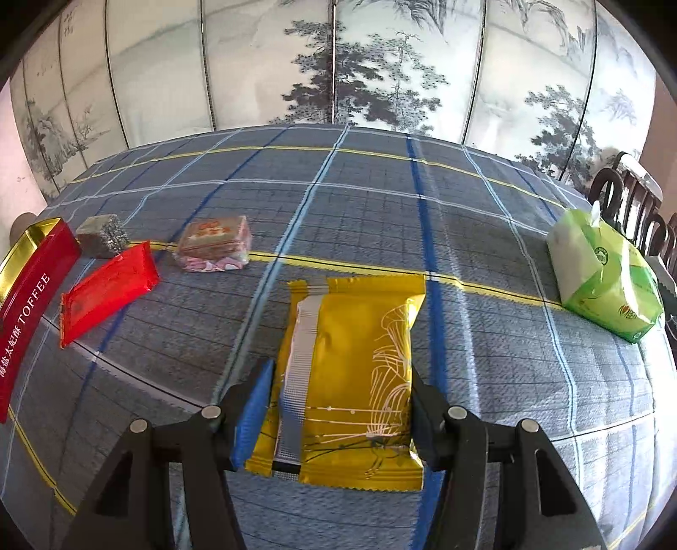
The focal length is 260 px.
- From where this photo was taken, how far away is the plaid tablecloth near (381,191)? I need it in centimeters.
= 23.7
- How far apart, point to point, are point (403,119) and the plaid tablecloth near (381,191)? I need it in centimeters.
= 73.6
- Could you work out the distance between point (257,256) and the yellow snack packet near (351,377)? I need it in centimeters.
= 11.5
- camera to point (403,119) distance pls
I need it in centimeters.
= 73.8
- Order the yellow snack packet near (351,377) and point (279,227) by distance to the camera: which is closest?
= yellow snack packet near (351,377)
